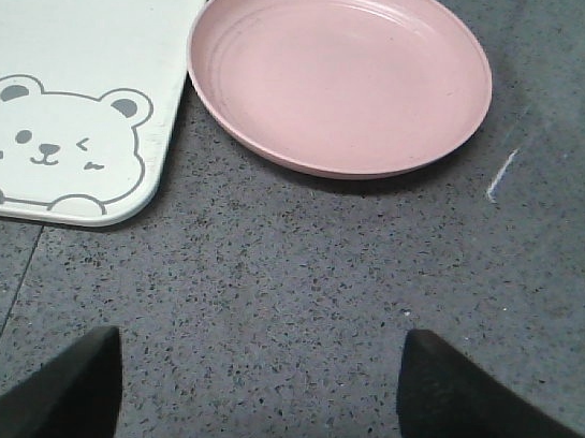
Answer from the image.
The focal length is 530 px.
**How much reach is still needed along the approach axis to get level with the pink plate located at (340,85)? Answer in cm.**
27.7 centimetres

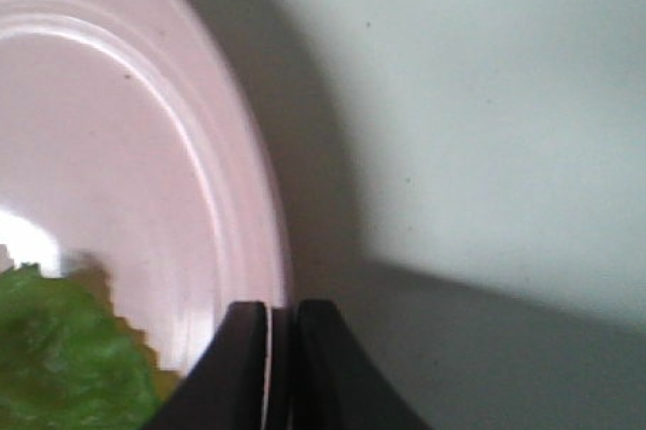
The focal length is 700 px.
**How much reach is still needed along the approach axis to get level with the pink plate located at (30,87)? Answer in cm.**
7.8 centimetres

